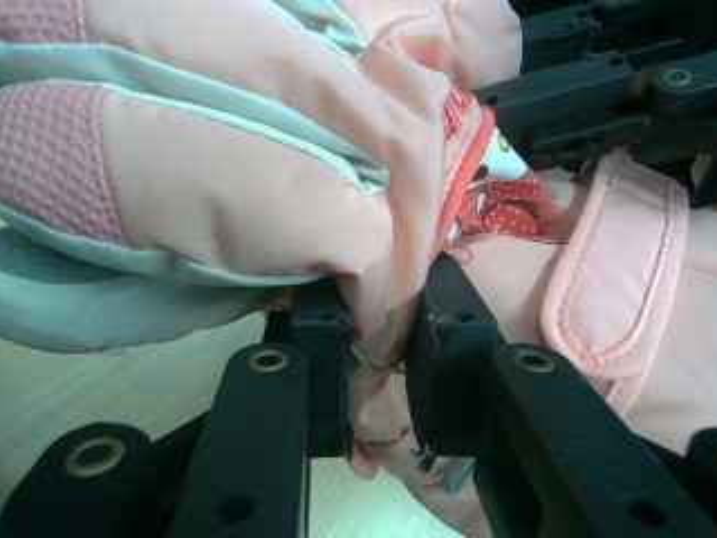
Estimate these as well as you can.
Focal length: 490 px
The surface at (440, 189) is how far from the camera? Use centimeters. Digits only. 8.0
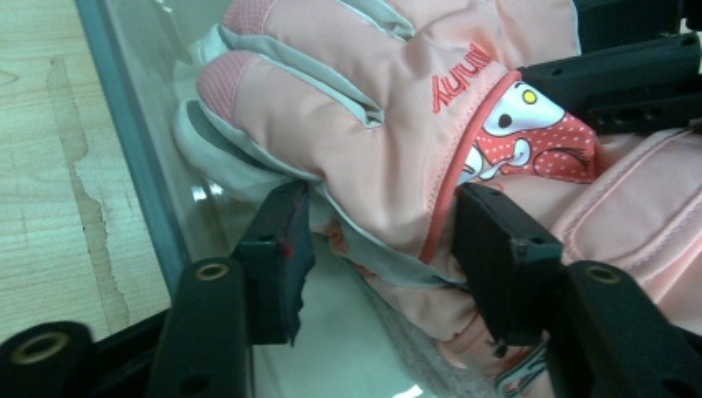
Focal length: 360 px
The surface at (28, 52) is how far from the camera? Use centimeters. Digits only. 17.2
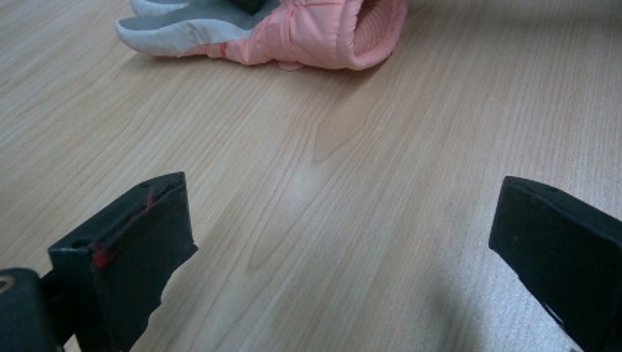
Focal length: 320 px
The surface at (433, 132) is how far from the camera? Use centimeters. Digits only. 15.6
